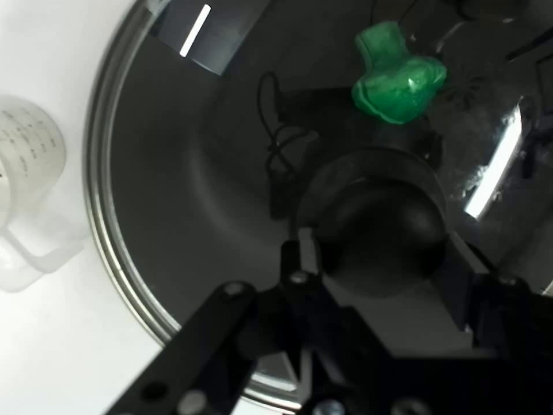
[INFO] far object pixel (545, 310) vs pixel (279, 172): pixel (279, 172)
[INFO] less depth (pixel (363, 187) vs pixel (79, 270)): pixel (363, 187)
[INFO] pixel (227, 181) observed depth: 314 millimetres
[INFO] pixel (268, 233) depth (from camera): 326 millimetres
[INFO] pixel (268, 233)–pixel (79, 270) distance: 157 millimetres
